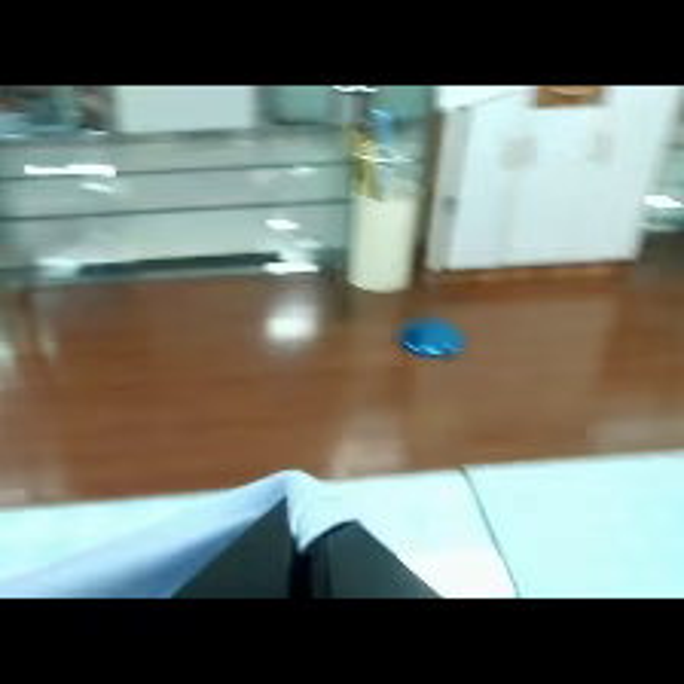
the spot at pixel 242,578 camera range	0.14 meters.
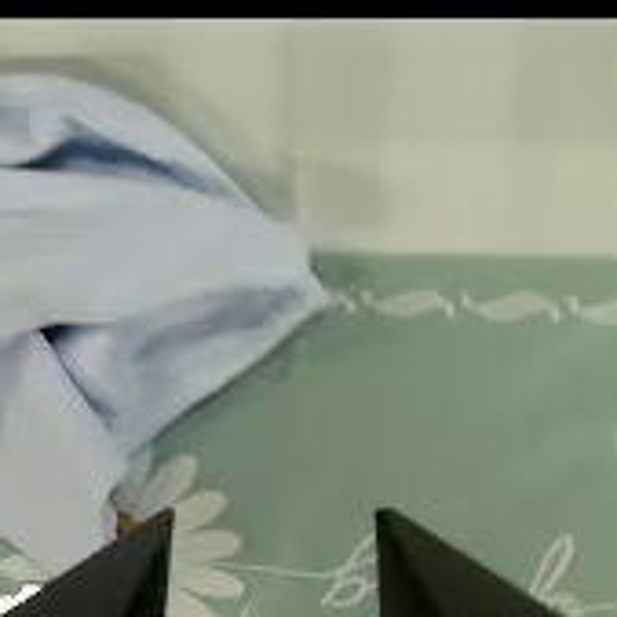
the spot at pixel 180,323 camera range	0.34 meters.
